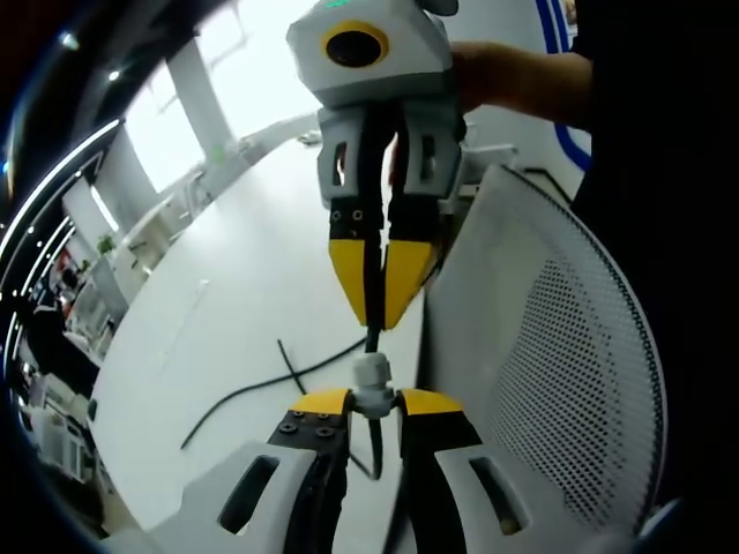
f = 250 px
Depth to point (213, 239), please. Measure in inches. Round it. 30 in
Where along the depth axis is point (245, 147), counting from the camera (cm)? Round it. 210 cm
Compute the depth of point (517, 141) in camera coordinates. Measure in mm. 1718 mm
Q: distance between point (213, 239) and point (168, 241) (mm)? 2519 mm
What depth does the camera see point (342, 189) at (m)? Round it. 0.12 m
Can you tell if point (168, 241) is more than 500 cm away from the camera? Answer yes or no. no
